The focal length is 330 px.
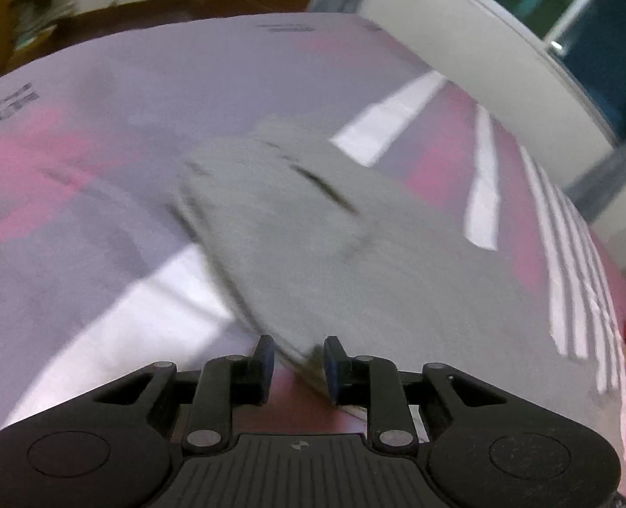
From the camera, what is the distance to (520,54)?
4.177ft

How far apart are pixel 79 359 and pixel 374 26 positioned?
1.289 m

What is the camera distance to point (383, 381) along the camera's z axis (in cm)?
8.6

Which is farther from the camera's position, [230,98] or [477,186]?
[477,186]

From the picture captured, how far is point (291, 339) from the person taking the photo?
0.166 metres

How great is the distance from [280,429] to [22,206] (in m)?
0.207

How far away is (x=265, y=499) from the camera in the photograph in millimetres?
43

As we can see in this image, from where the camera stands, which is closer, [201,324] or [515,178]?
[201,324]

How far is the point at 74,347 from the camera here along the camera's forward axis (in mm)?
128

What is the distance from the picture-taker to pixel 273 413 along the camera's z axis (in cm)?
14.8

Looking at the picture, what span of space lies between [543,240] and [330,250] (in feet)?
1.807

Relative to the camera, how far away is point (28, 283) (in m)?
0.128

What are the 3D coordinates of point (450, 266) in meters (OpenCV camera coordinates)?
(0.119, 0.010, 0.263)

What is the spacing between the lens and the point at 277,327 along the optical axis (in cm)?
16.8

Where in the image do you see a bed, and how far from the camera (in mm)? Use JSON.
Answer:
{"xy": [82, 190], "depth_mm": 174}

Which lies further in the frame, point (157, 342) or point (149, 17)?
point (149, 17)

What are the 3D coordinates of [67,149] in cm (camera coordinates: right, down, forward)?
(-18.2, -8.0, 18.2)

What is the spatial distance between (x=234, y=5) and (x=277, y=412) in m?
2.354
